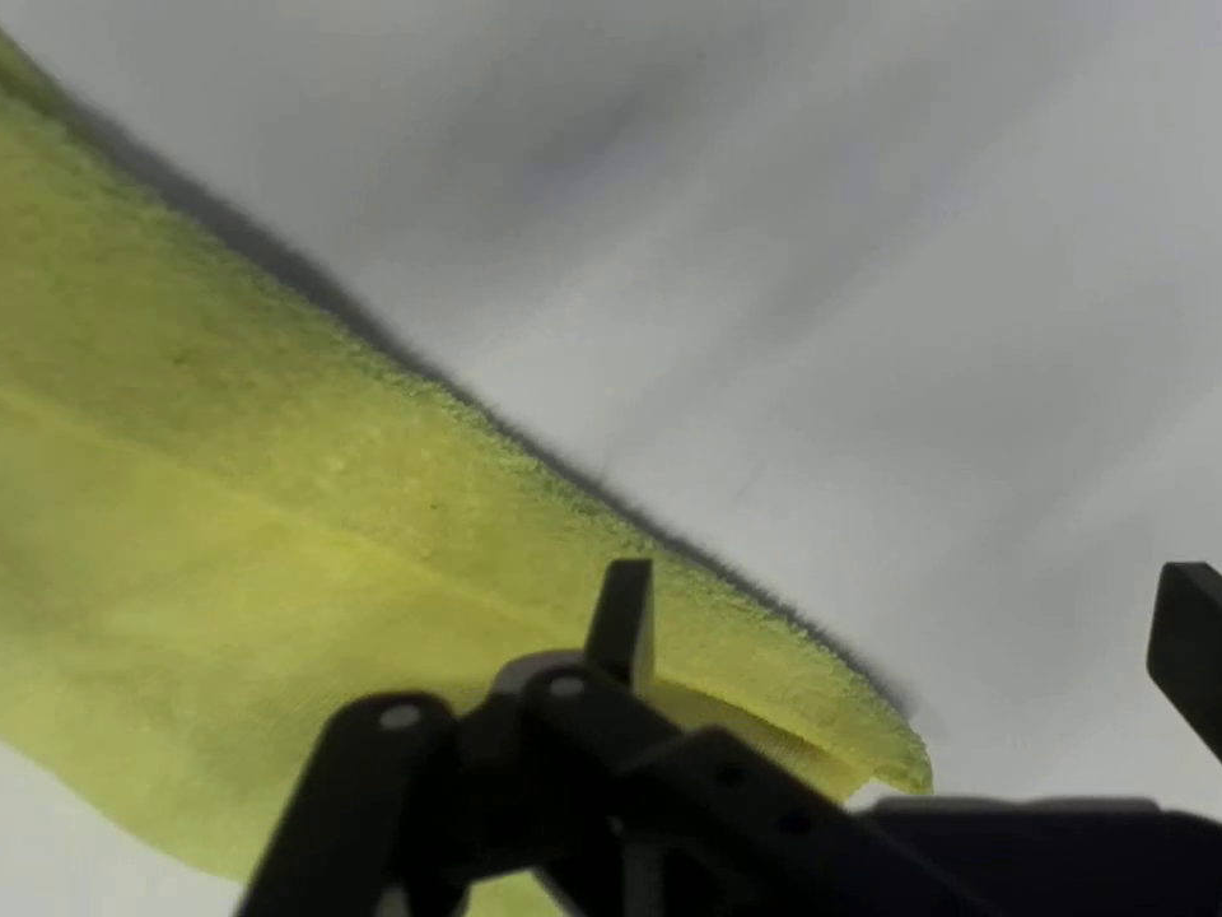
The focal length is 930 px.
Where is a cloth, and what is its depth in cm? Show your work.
Pixel: (295, 508)
Endpoints: (108, 818), (434, 378)
Apparent size = √((434 − 108)² + (818 − 378)²) = 548 px
Physical size ≈ 15.3 cm
Distance = focal length × physical size ÷ apparent size = 930 × 15.3 ÷ 548 = 26.0 cm
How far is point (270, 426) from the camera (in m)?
0.236
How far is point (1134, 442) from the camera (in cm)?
29.9
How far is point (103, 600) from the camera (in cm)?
24.3
